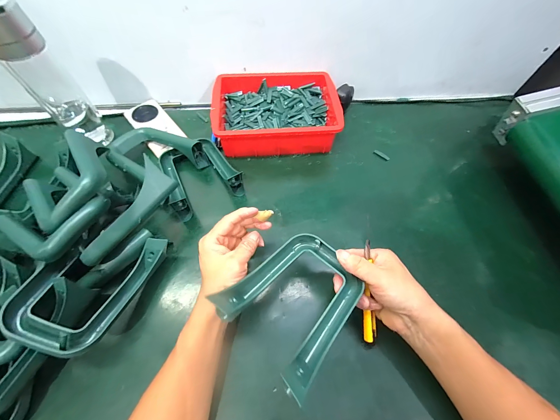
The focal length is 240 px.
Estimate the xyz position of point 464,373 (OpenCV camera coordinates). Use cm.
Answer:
(19.5, 17.3, 25.1)

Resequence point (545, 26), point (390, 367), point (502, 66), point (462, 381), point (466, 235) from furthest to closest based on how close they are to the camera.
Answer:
point (502, 66)
point (545, 26)
point (466, 235)
point (390, 367)
point (462, 381)

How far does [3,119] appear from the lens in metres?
0.557

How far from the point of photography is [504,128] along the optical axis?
434 mm

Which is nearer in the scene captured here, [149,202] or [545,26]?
[149,202]

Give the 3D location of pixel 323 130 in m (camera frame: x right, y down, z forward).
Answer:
(0.081, -0.149, 0.444)

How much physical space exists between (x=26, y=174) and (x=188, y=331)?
0.461 metres

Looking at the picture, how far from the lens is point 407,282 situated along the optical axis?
27.3cm

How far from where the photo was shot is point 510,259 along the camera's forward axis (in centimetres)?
39.7

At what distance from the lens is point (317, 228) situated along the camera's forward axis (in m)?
0.413

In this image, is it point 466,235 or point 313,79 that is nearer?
point 466,235

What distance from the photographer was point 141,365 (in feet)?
1.054

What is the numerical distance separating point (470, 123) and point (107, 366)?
833 millimetres

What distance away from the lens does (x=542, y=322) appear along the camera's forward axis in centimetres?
34.8

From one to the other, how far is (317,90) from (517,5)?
0.415m

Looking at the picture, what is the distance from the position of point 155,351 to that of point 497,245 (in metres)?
0.570

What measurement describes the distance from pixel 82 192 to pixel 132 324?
7.63 inches

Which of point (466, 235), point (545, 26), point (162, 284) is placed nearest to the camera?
point (162, 284)

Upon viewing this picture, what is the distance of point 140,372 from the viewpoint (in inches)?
12.47

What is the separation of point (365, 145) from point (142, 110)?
1.604 ft

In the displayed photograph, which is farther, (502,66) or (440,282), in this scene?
(502,66)

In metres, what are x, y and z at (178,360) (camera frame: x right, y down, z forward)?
(-0.112, 0.167, 0.263)

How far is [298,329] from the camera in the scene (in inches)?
13.22
